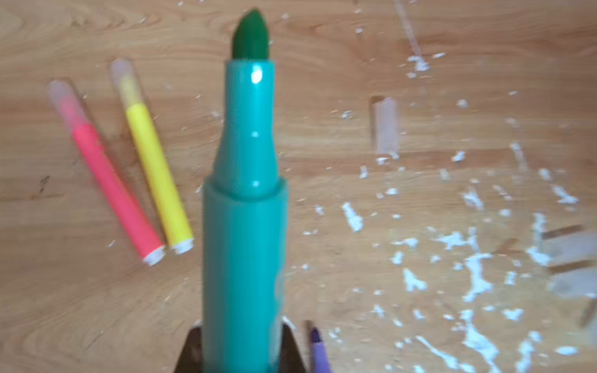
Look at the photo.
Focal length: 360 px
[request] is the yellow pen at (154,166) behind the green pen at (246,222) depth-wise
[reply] Yes.
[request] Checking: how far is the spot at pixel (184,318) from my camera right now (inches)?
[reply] Close to 8.9 inches.
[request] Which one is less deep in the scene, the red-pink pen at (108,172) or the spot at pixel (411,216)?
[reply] The red-pink pen at (108,172) is closest.
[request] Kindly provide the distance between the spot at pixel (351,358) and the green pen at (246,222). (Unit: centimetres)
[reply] Looks like 22.1 centimetres.
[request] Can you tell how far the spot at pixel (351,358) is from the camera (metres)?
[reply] Its depth is about 0.252 metres.
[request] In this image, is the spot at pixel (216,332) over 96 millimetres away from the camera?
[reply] No.
